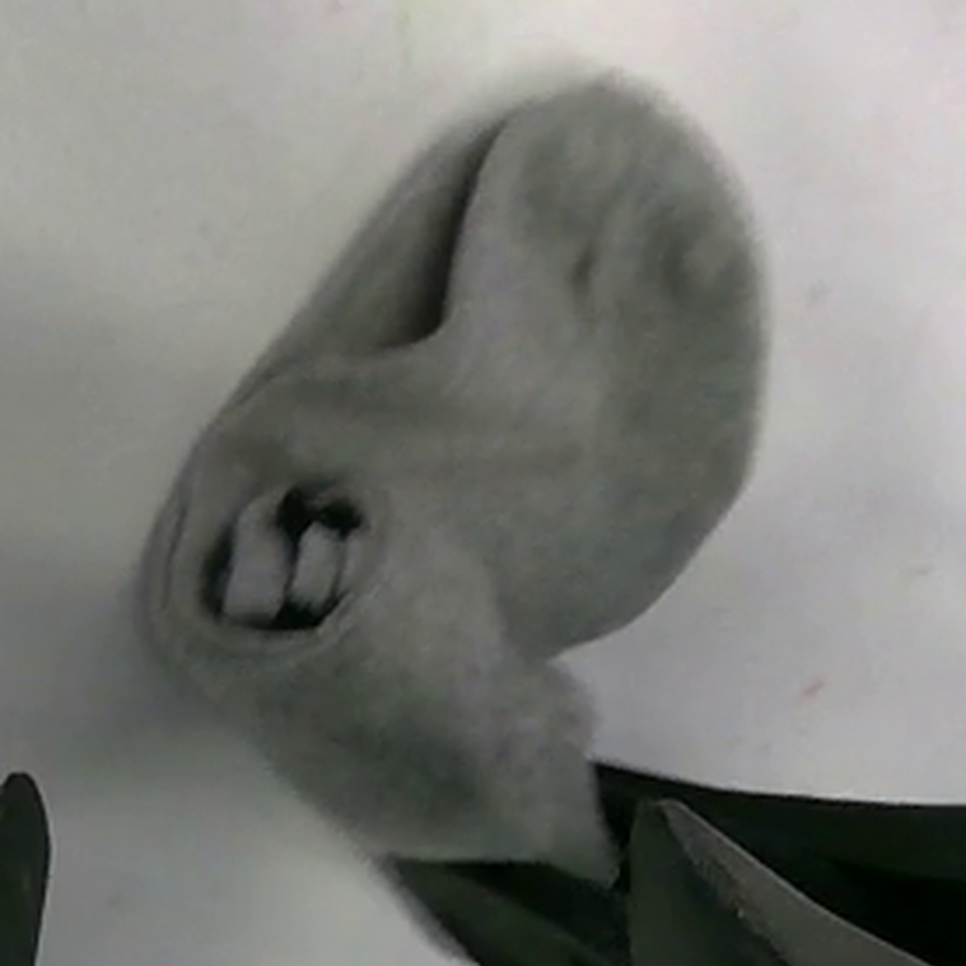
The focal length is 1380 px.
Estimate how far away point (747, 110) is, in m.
0.237
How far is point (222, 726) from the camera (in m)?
0.212
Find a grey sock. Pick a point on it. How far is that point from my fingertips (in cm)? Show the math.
Where the fingertips would meet: at (335, 826), depth: about 14.9 cm
Grey sock: at (491, 435), depth: about 20.6 cm
Forward = object depth - fingertip depth = 20.6 - 14.9 = 5.7 cm
Right of the fingertips: about 2.1 cm
Down from the fingertips: about -5.2 cm
Total distance = sqrt(forward^2 + right^2 + down^2) = sqrt(5.7^2 + 2.1^2 + (-5.2)^2) = 8.0 cm
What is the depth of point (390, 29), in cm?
19.2
